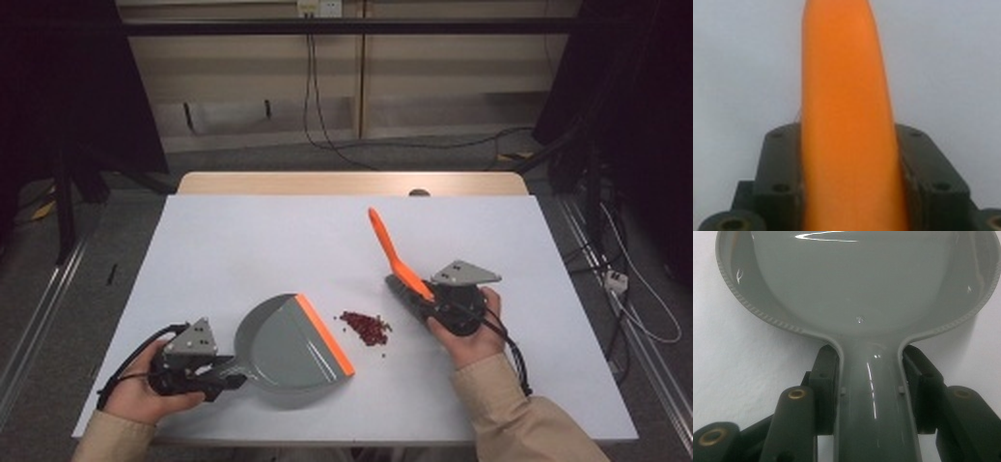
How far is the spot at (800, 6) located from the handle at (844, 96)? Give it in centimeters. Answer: About 16.0 centimetres.
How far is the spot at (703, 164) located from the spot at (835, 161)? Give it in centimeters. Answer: About 9.7 centimetres.
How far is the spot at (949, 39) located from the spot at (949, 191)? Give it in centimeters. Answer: About 18.1 centimetres.
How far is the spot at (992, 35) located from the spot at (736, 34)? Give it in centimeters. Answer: About 14.5 centimetres.
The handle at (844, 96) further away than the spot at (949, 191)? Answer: Yes.
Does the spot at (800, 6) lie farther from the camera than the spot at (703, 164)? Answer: Yes.
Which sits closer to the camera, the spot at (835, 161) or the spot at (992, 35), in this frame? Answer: The spot at (835, 161).
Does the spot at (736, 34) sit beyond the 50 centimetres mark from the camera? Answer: No.
